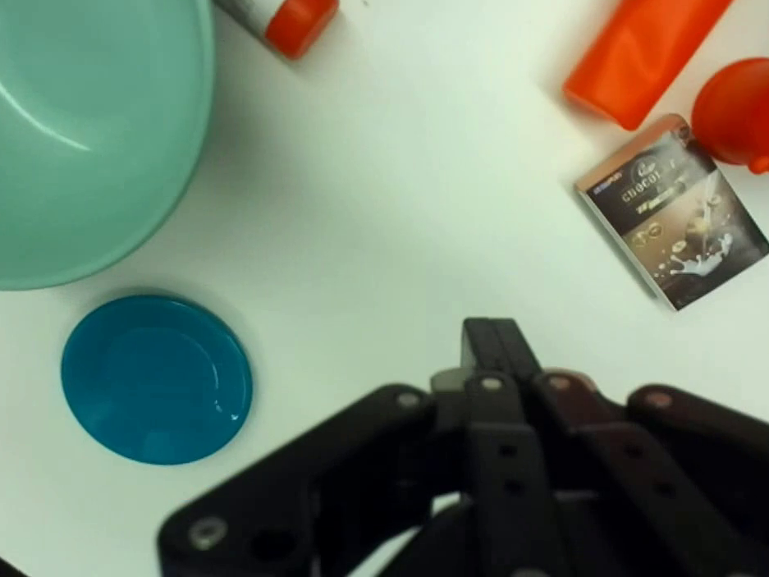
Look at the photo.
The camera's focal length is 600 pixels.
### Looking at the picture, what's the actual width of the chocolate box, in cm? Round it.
about 5 cm

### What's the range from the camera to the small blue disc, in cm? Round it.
about 32 cm

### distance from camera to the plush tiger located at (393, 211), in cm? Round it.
no plush tiger visible

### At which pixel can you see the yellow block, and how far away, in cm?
no yellow block in this image

